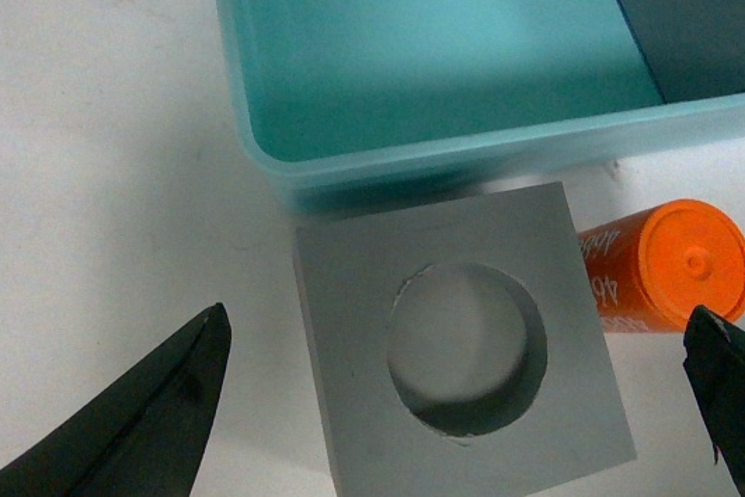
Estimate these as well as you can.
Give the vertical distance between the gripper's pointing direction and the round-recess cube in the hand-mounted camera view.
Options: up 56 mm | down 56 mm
down 56 mm
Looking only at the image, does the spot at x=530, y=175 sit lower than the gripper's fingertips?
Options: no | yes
no
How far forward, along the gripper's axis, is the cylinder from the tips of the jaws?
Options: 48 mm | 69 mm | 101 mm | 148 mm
69 mm
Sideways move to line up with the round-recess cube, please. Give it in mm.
right 12 mm
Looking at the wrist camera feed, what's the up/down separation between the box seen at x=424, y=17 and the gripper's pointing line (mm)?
up 6 mm
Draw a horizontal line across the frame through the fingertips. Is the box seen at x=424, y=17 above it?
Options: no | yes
yes
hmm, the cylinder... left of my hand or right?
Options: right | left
right
